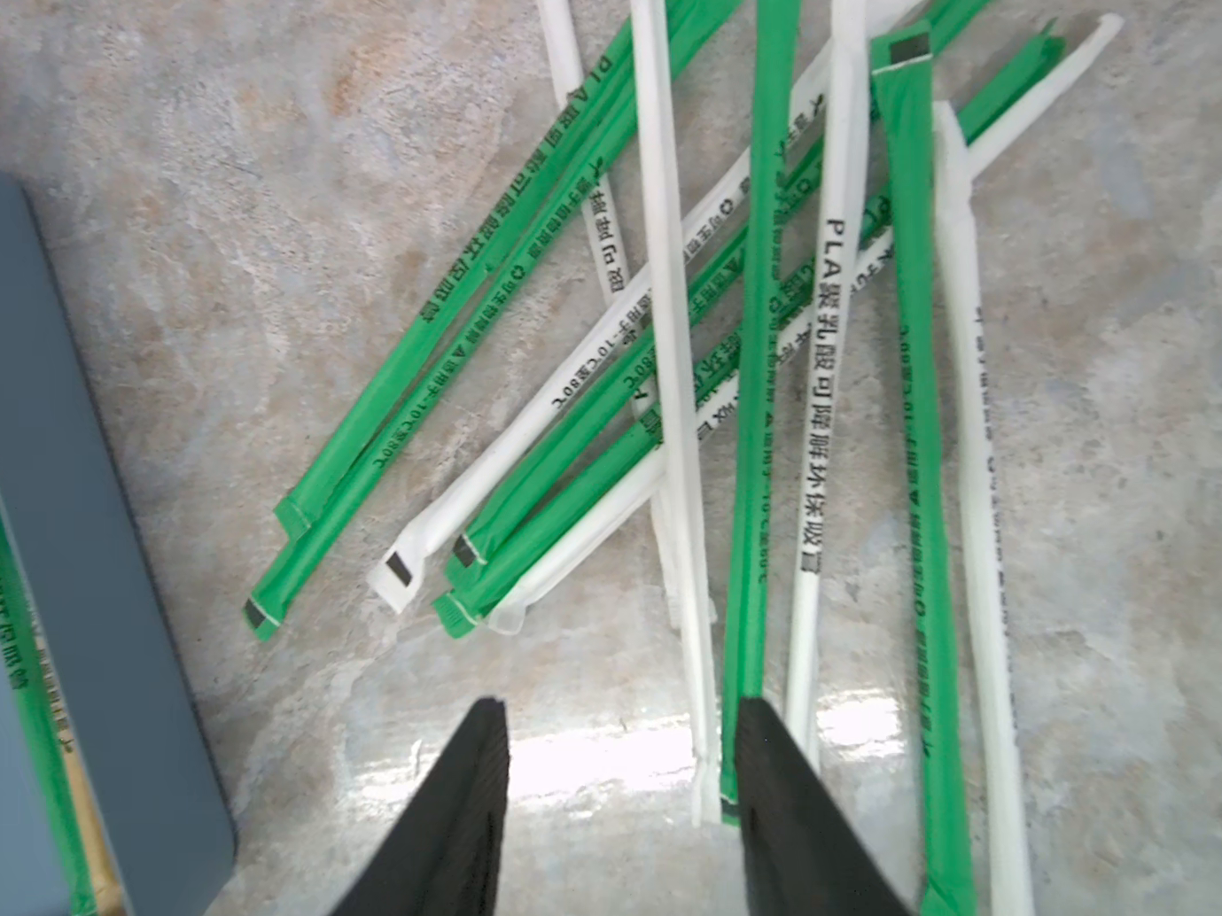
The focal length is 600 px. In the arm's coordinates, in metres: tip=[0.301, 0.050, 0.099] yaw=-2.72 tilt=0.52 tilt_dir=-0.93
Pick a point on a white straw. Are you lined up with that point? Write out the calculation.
White straw: at (690, 559)
Spot straight below the gripper: (673, 590)
Offset right in the image ≈ 0.005 m
Offset up in the image ≈ 0.010 m
Image right, in the arm's axes = (cos(yaw), sin(yaw)) = (cos(-2.72), sin(-2.72)) = (-0.912, -0.409)
Image up, in the arm's axes = (-sin(yaw), cos(yaw)) = (0.409, -0.912)
Move = offset right × image right + offset up × image up = 0.005 × (-0.912, -0.409) + 0.010 × (0.409, -0.912) = (0.000, -0.011) m
Goal = tip + move = (0.301, 0.050) + (0.000, -0.011) = (0.301, 0.039) m
Distance to move = √(0.000² + (-0.011)²) = 0.011 m
Lined up (within 0.02 m)? 0.011 < 0.02, so yes
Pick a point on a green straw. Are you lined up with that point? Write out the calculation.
Green straw: at (41, 725)
Spot straight below the gripper: (673, 590)
Offset right in the image ≈ -0.211 m
Offset up in the image ≈ -0.050 m
Image right, in the arm's axes = (cos(yaw), sin(yaw)) = (cos(-2.72), sin(-2.72)) = (-0.912, -0.409)
Image up, in the arm's axes = (-sin(yaw), cos(yaw)) = (0.409, -0.912)
Move = offset right × image right + offset up × image up = -0.211 × (-0.912, -0.409) + (-0.050) × (0.409, -0.912) = (0.172, 0.132) m
Goal = tip + move = (0.301, 0.050) + (0.172, 0.132) = (0.473, 0.182) m
Distance to move = √(0.172² + 0.132²) = 0.217 m
Lined up (within 0.02 m)? 0.217 ≥ 0.02, so no
